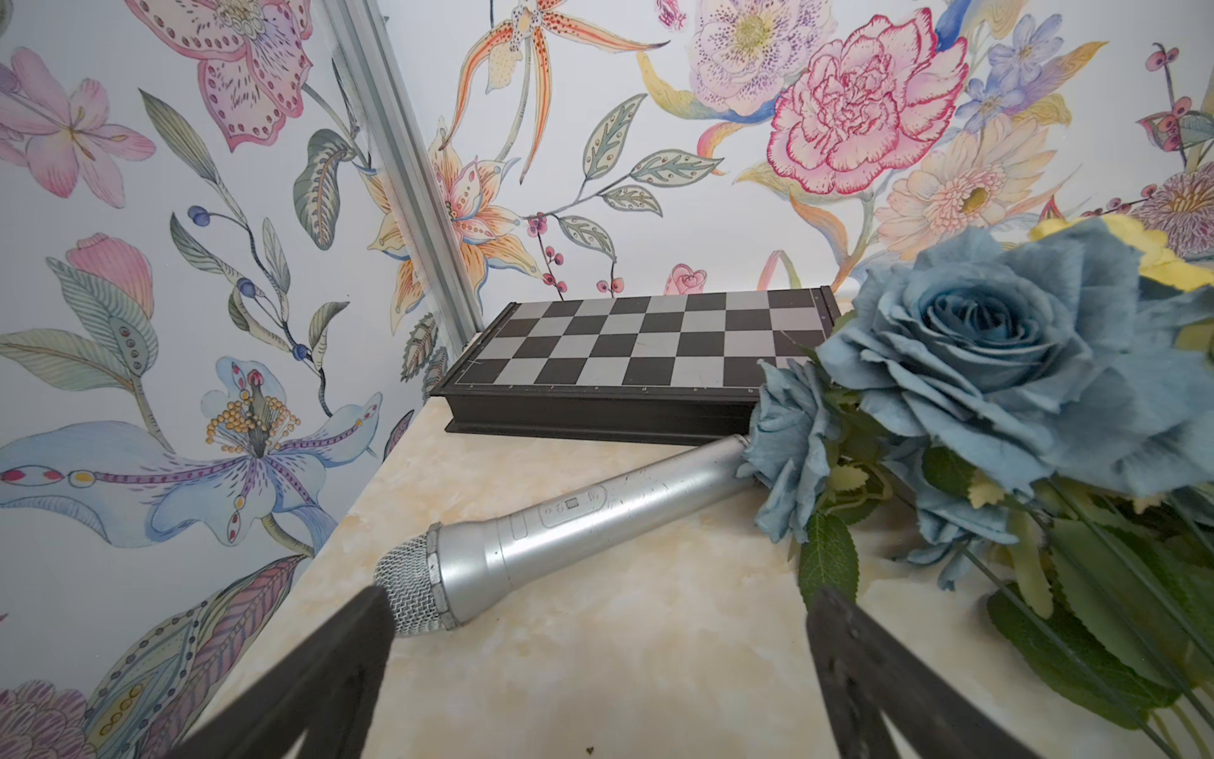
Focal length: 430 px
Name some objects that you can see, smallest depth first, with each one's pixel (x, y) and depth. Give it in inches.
blue artificial flower: [1031, 362]; 5.0 in
blue artificial flower: [948, 524]; 6.3 in
blue artificial flower: [790, 422]; 7.8 in
silver microphone: [445, 576]; 8.0 in
blue artificial flower: [115, 479]; 9.4 in
black chessboard box: [674, 369]; 12.3 in
blue artificial flower: [1017, 66]; 13.8 in
blue artificial flower: [991, 99]; 14.4 in
yellow flower: [987, 178]; 15.6 in
yellow flower: [391, 236]; 17.9 in
yellow flower: [484, 230]; 19.7 in

